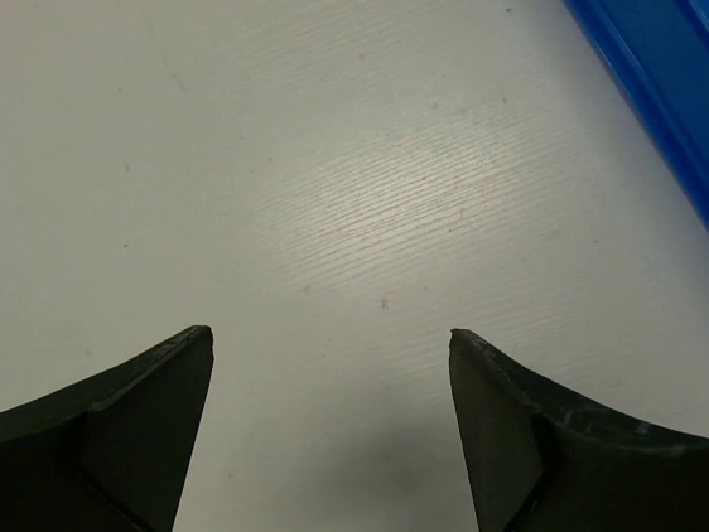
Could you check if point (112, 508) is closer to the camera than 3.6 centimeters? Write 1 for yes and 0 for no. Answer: 0
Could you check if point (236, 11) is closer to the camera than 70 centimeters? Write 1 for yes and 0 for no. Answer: 1
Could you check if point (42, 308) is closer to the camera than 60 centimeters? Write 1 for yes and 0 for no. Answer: 1
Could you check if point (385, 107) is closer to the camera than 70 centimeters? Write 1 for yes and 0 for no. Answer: 1
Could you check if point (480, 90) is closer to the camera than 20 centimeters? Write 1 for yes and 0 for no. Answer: 0
